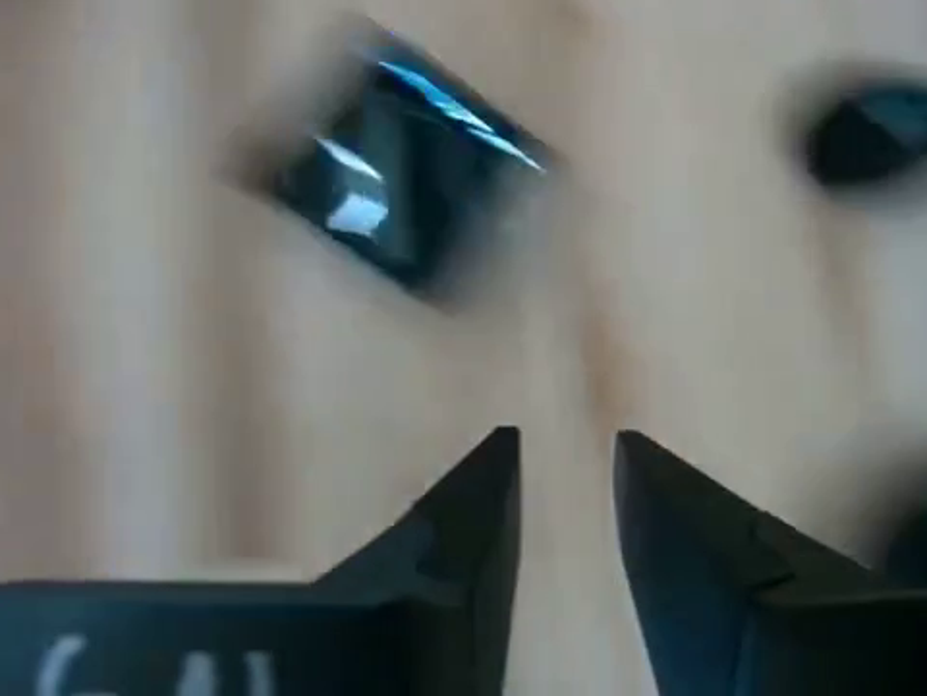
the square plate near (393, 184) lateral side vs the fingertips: left
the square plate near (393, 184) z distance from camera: 7 inches
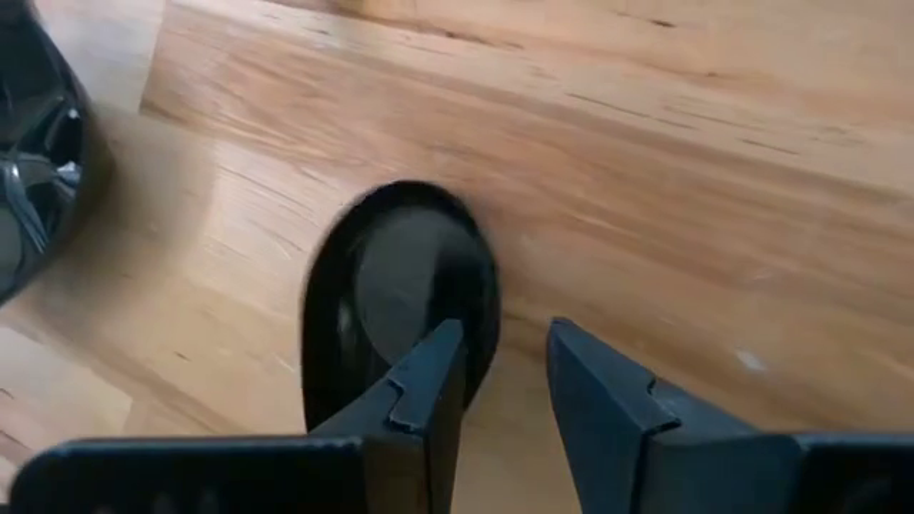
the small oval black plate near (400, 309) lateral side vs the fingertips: left
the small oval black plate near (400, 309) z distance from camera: 5 inches
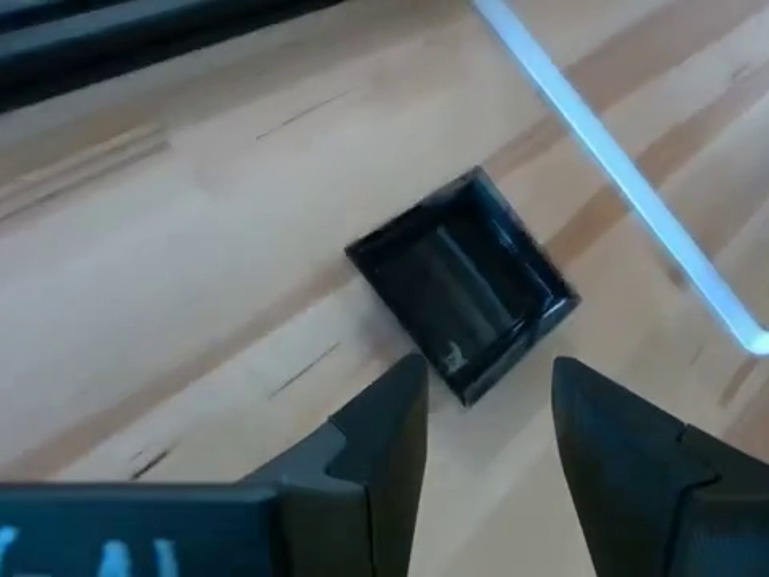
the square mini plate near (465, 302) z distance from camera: 7 inches
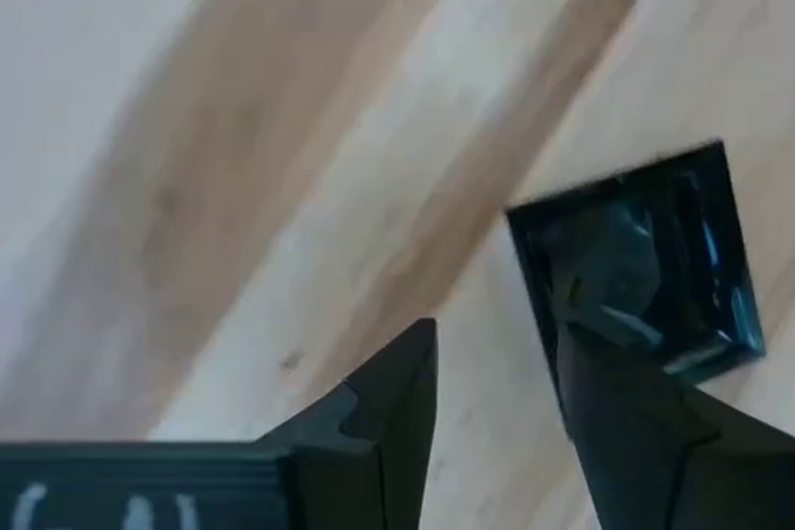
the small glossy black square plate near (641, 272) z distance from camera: 5 inches
